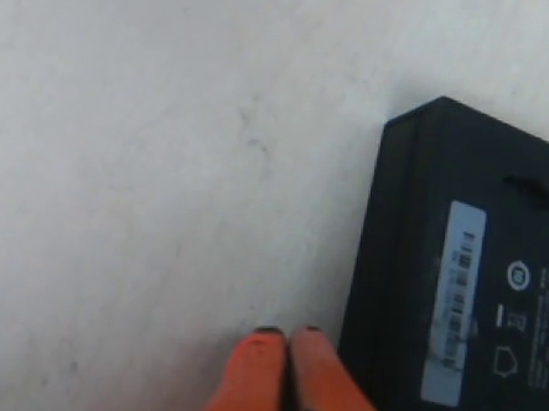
Q: Give an estimate of the distance between the surface at (419, 352) and the surface at (26, 139). Answer in a sentence.
A: Measured in 3D, the distance from the surface at (419, 352) to the surface at (26, 139) is 8 cm.
Q: Depth of the surface at (300, 86) from the viewer? Tell me briefly.
A: The scene depth at the surface at (300, 86) is 14 cm.
Q: Say the depth of the surface at (419, 352). Tell me briefly.
A: The surface at (419, 352) sits 12 cm from the camera.
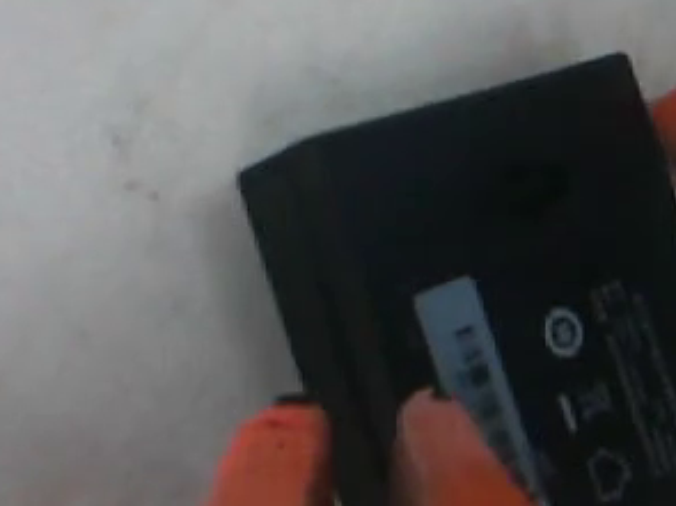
Q: Give an estimate of the distance between the surface at (232, 65) and the surface at (470, 8). Answer in a sentence.
A: Measured in 3D, the distance from the surface at (232, 65) to the surface at (470, 8) is 4 cm.
Q: Depth of the surface at (351, 305) from the viewer? Tell me briefly.
A: The scene depth at the surface at (351, 305) is 13 cm.
Q: Say the depth of the surface at (232, 65). Tell me briefly.
A: The surface at (232, 65) sits 15 cm from the camera.
